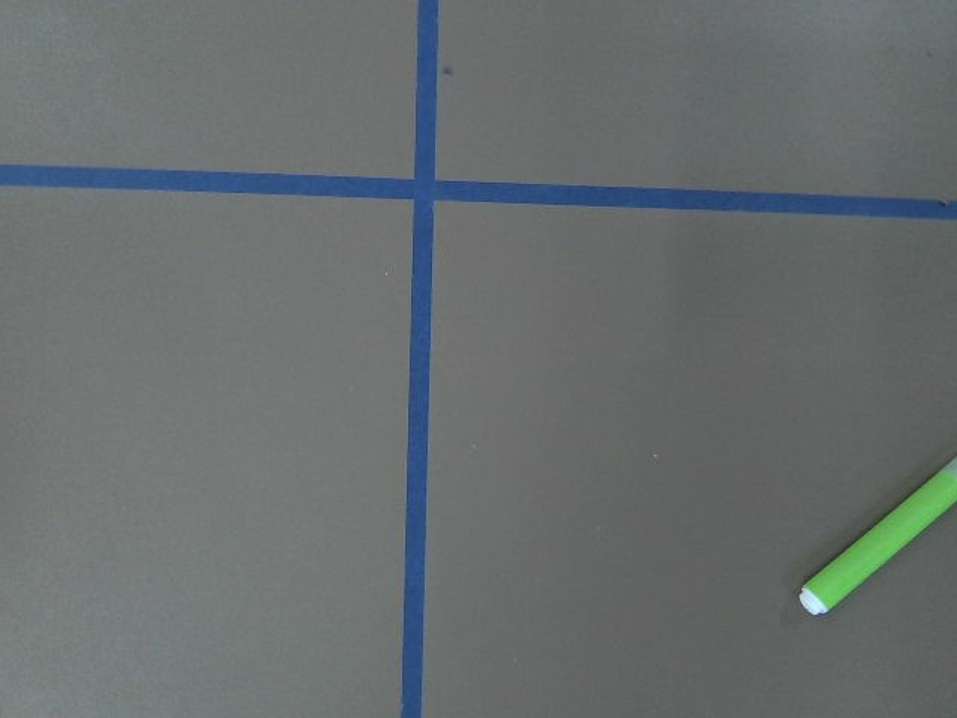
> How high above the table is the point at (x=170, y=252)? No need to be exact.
Approximately 0 millimeters.
